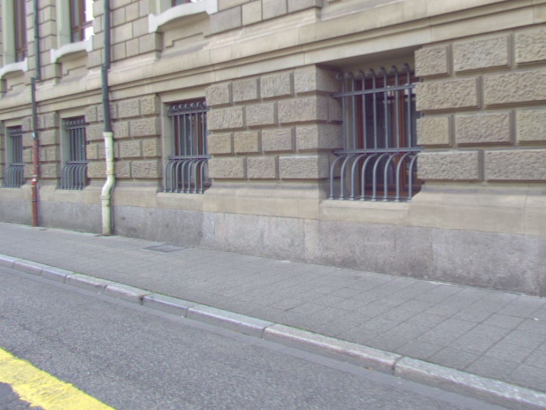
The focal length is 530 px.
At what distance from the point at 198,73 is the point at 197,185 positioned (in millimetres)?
1840

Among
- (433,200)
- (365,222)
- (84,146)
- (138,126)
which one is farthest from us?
(84,146)

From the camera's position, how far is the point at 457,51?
218 inches

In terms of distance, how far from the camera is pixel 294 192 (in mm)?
7554

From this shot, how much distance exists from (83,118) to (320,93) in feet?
25.1

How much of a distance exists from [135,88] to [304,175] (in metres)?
4.75

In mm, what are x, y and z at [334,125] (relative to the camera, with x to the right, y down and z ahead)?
(881, -1096, 7462)

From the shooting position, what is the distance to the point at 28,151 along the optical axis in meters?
14.6

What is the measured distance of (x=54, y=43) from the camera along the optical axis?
44.3ft

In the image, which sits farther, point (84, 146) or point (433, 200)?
point (84, 146)

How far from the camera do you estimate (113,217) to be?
11366mm

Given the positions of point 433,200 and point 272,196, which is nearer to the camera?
point 433,200

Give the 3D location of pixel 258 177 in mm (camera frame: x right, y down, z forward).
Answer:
(-191, -405, 8158)

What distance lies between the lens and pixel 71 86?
12378 millimetres

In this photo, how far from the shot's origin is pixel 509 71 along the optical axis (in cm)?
510

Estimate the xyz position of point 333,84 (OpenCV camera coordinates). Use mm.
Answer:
(851, -1638, 7360)

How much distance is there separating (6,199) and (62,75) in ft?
13.6

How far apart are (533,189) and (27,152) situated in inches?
511

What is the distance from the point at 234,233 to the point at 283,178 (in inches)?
53.4

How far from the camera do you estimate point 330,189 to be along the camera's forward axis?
7.37 metres

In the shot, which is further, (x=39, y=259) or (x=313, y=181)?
(x=39, y=259)

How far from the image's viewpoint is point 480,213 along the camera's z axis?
5.38 m

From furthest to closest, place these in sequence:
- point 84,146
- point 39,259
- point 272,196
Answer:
point 84,146 > point 39,259 > point 272,196
